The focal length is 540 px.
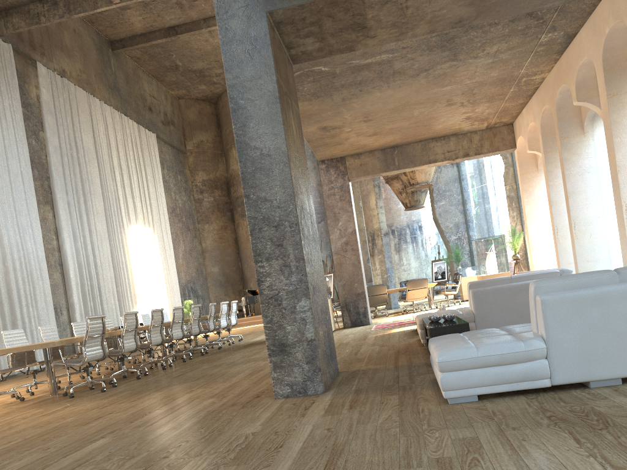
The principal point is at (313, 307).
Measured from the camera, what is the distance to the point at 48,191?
15.3 m

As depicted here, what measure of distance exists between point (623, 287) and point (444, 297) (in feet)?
60.3

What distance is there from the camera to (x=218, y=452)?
319cm

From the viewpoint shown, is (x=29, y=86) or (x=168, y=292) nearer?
(x=29, y=86)

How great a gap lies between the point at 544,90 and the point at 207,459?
8851 millimetres

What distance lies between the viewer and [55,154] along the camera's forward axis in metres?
15.6

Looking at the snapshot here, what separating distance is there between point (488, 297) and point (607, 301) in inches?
129

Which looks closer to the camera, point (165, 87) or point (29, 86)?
point (29, 86)

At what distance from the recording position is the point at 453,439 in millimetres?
2762

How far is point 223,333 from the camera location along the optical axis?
1912 cm

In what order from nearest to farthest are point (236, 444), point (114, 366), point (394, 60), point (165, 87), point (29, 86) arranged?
point (236, 444), point (394, 60), point (114, 366), point (29, 86), point (165, 87)

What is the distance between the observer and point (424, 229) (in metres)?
25.4

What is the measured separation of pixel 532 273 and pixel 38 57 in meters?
15.7

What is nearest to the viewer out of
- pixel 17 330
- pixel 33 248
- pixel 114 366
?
pixel 17 330

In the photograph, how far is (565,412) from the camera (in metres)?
2.93

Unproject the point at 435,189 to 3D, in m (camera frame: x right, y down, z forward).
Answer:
(4.11, -3.98, 18.09)

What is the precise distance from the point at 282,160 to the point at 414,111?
5936 mm

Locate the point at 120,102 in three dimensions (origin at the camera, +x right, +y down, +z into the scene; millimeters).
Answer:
(-7358, -7845, 20560)

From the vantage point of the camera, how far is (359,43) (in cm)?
536

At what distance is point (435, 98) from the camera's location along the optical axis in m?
9.17

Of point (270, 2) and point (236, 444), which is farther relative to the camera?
point (270, 2)

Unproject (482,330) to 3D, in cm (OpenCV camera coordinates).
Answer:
(133, 18, 421)

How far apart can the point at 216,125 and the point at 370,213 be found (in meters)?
9.54
